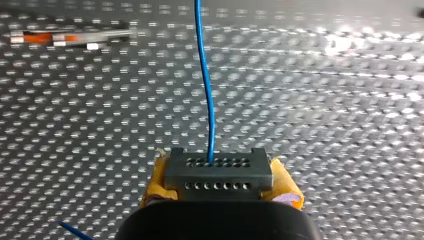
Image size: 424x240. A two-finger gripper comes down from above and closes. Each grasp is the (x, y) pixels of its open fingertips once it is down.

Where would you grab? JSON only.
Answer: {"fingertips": [[58, 12], [63, 59]]}

